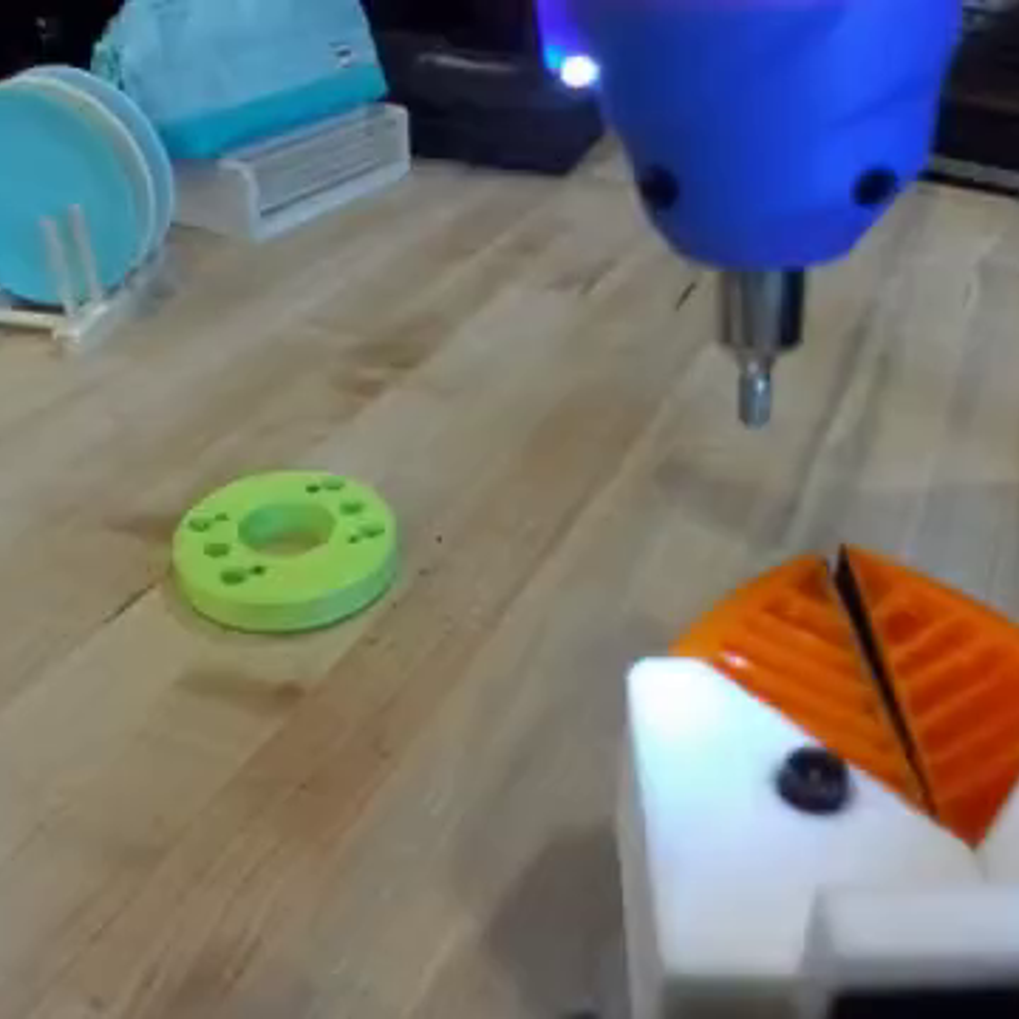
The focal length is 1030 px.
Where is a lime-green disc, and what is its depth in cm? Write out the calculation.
Pixel: (287, 547)
Edge pixels: (176, 553), (397, 553)
Apparent size = 397 - 176 = 221 px
Real size ≈ 8.7 cm
Distance from the camera = focal length × real size / apparent size = 1030 × 8.7 / 221 = 40.5 cm
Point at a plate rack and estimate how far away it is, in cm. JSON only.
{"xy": [75, 326], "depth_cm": 56.6}
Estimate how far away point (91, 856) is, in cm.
32.0
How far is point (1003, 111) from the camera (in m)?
1.697
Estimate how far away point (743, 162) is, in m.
0.118
